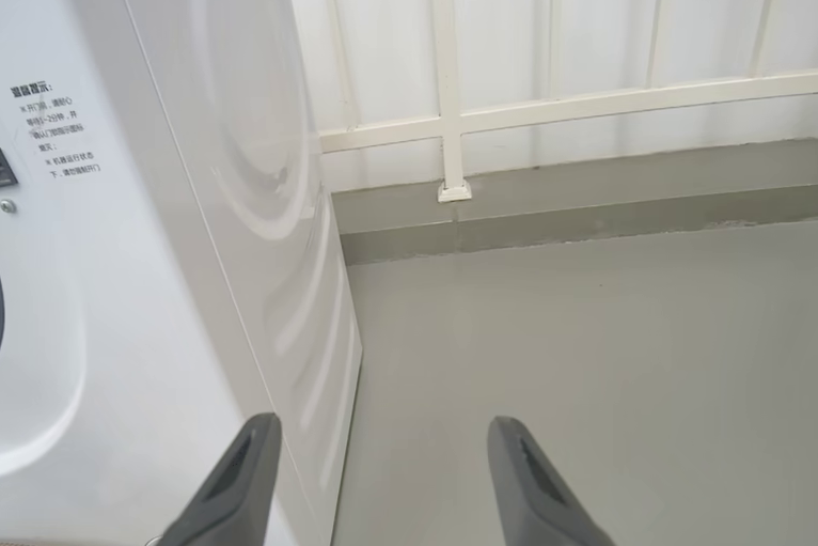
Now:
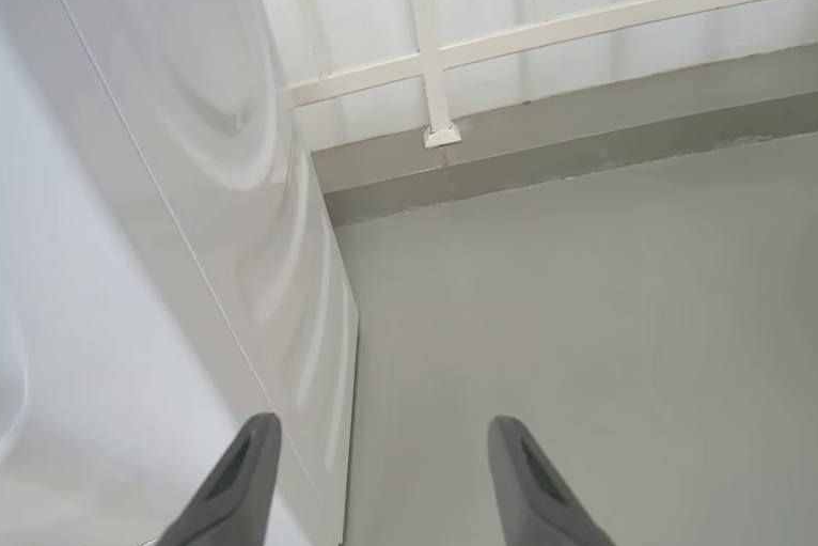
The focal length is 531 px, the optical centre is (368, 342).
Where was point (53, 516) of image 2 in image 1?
[77, 506]
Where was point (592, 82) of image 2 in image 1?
[597, 155]
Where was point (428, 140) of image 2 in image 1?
[441, 195]
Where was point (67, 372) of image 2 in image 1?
[117, 383]
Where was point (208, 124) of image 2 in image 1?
[253, 187]
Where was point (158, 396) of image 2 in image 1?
[189, 411]
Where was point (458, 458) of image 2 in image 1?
[439, 492]
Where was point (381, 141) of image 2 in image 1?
[398, 190]
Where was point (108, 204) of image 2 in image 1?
[176, 256]
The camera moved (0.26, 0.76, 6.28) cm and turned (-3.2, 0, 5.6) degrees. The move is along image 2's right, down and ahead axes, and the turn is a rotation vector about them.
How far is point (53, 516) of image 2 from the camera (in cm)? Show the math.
Same point in image 1: (77, 506)
Lens distortion: small
Without the rotation = (77, 506) rotated by (3.2, 0, -5.6) degrees = (98, 501)
Shift in x = 98 − 53 = 45 px
Pixels from centre = 98 − 368 = -270 px
Depth = (focal length × move right − pixels from centre × move ahead) ÷ shift = (531 × 0.26 − (-270) × 6.28) ÷ 45 = (138.06 − (-1695.6)) ÷ 45 = 1833.66 ÷ 45 = 40.7 cm
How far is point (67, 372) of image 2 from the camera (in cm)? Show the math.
Same point in image 1: (117, 383)
Lens distortion: small
Without the rotation = (117, 383) rotated by (3.2, 0, -5.6) degrees = (122, 377)
Shift in x = 122 − 67 = 55 px
Pixels from centre = 122 − 368 = -246 px
Depth = (focal length × move right − pixels from centre × move ahead) ÷ shift = (531 × 0.26 − (-246) × 6.28) ÷ 55 = (138.06 − (-1544.88)) ÷ 55 = 1682.94 ÷ 55 = 30.6 cm
